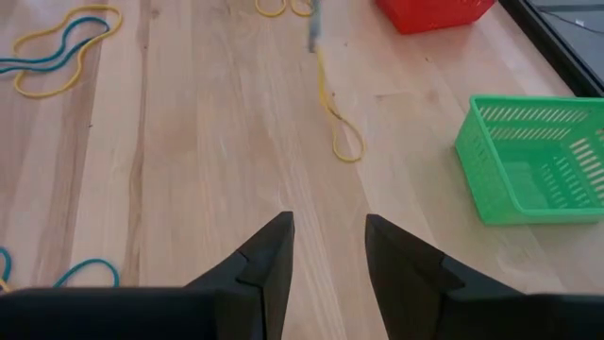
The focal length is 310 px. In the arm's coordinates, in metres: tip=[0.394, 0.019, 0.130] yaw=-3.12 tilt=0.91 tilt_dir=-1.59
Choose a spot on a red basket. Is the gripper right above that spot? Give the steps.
Red basket: pixel (418, 15)
Going straight down, the gripper lands at: (308, 292)
Offset right in the image ≈ 0.133 m
Offset up in the image ≈ 0.309 m
Image right, in the arm's axes = (cos(yaw), sin(yaw)) = (cos(-3.12), sin(-3.12)) = (-1.000, -0.022)
Image up, in the arm's axes = (-sin(yaw), cos(yaw)) = (0.022, -1.000)
Move = offset right × image right + offset up × image up = 0.133 × (-1.000, -0.022) + 0.309 × (0.022, -1.000) = (-0.126, -0.312) m
Goal = tip + move = (0.394, 0.019) + (-0.126, -0.312) = (0.268, -0.293) m
Length of the move = √((-0.126)² + (-0.312)²) = 0.336 m
Lined up (within 0.02 m)? 0.336 ≥ 0.02, so no
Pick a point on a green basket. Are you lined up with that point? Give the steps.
Green basket: pixel (529, 143)
Going straight down, the gripper lands at: (308, 292)
Offset right in the image ≈ 0.231 m
Offset up in the image ≈ 0.147 m
Image right, in the arm's axes = (cos(yaw), sin(yaw)) = (cos(-3.12), sin(-3.12)) = (-1.000, -0.022)
Image up, in the arm's axes = (-sin(yaw), cos(yaw)) = (0.022, -1.000)
Move = offset right × image right + offset up × image up = 0.231 × (-1.000, -0.022) + 0.147 × (0.022, -1.000) = (-0.228, -0.152) m
Goal = tip + move = (0.394, 0.019) + (-0.228, -0.152) = (0.166, -0.133) m
Length of the move = √((-0.228)² + (-0.152)²) = 0.274 m
Lined up (within 0.02 m)? 0.274 ≥ 0.02, so no
